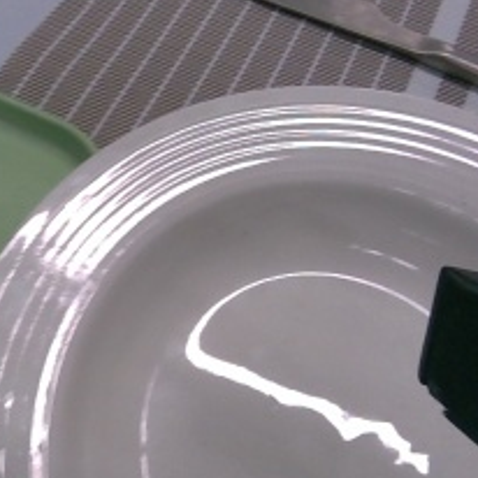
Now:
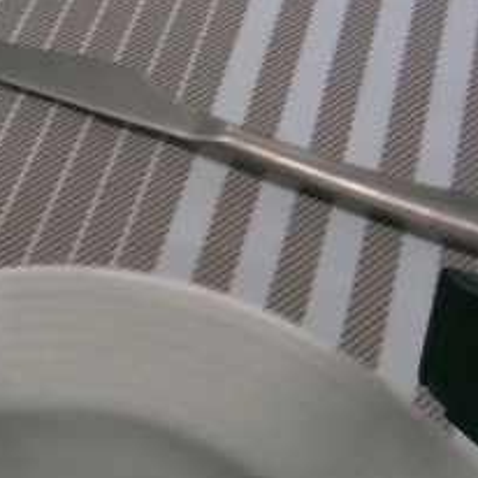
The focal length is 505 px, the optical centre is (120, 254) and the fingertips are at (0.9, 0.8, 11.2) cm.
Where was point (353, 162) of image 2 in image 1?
out of view
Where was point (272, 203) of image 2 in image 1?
[477, 106]
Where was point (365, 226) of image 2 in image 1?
out of view
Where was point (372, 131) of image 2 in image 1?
out of view
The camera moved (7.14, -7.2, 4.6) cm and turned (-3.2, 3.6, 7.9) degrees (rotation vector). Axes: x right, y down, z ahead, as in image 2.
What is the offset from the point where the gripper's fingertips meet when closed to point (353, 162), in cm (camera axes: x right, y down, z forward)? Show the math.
Match in image 1: out of view, so can't triangulate
Depth ≈ 15.8 cm
Right of the camera = (x - centre x) · depth / focal length = (353 - 120) · 15.8 / 505 = 7.3 cm
Down from the camera = (y - centre y) · depth / focal length = (162 - 254) · 15.8 / 505 = -2.9 cm
From the fingertips = (right, down, depth) - fingertips = (7.3, -2.9, 15.8) - (0.9, 0.8, 11.2) = (6.4, -3.7, 4.6) cm
Between the fingers? no
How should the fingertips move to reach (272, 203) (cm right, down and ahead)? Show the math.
Match in image 1: (477, 106)
Lens distortion: small
With the camera's turn undone = (477, 106) rotated by (3.2, -3.6, -7.9) degrees = (413, 37)
Disparity in y = 37 - 203 = -166 px
Pixels from centre = 37 - 254 = -217 px
Depth = (focal length · move down - pixels from centre · move ahead) / disparity = (505 · (-7.2) - (-217) · 4.6) / (-166) = (-3636 - (-998.2)) / (-166) = -2637.8 / (-166) = 15.9 cm
Right of the camera = (x - centre x) · depth / focal length = (272 - 120) · 15.9 / 505 = 4.8 cm
Down from the camera = (y - centre y) · depth / focal length = (203 - 254) · 15.9 / 505 = -1.6 cm
From the fingertips = (right, down, depth) - fingertips = (4.8, -1.6, 15.9) - (0.9, 0.8, 11.2) = (3.9, -2.4, 4.7) cm
Between the fingers? no
